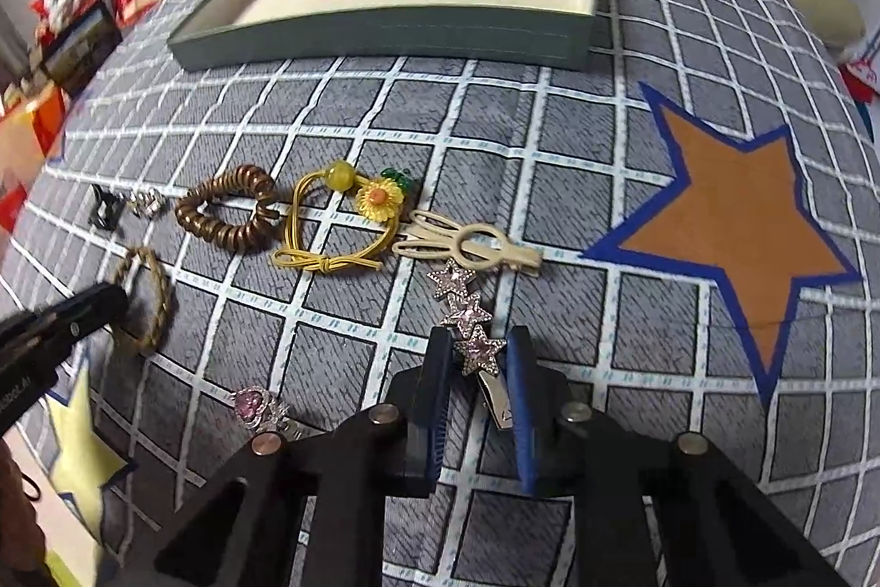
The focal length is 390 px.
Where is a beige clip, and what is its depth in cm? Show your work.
Position in the image: (435, 238)
Endpoints: (399, 230), (541, 257)
Size in the image = sqrt((541 - 399)**2 + (257 - 230)**2) = 145 px
Physical size ~ 5.5 cm
Depth = focal length * physical size / size in the image = 390 * 5.5 / 145 = 14.8 cm
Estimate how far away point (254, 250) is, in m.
0.149
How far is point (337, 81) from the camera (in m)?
0.187
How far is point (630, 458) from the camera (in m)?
0.059
